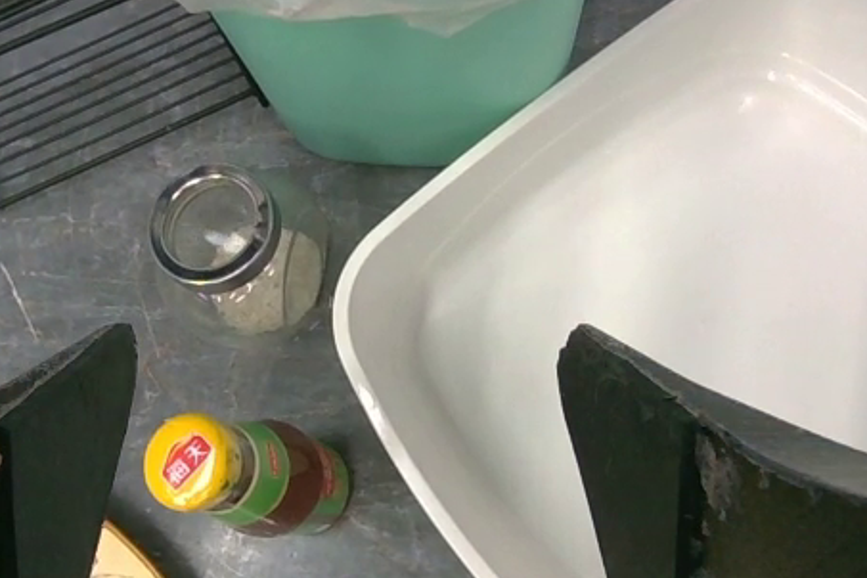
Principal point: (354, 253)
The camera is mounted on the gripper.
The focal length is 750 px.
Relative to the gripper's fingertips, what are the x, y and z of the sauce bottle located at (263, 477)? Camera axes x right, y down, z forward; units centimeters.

(-3.3, 6.8, 14.0)

